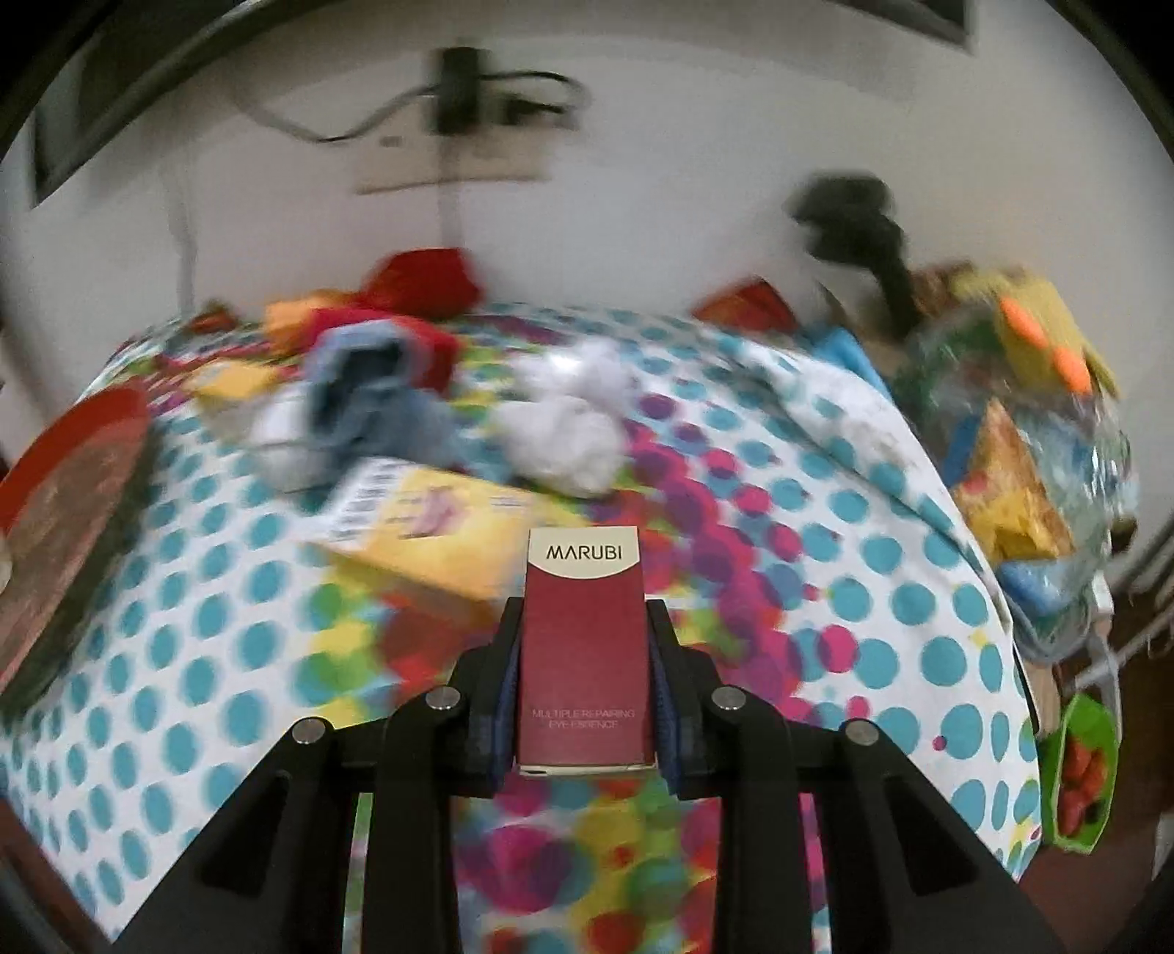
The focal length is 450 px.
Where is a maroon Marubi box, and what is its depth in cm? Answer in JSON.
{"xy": [585, 707], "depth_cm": 8.3}
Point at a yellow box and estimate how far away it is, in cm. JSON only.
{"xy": [438, 538], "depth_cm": 16.5}
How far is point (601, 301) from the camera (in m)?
0.37
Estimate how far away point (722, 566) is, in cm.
19.7
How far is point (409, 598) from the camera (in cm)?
17.0
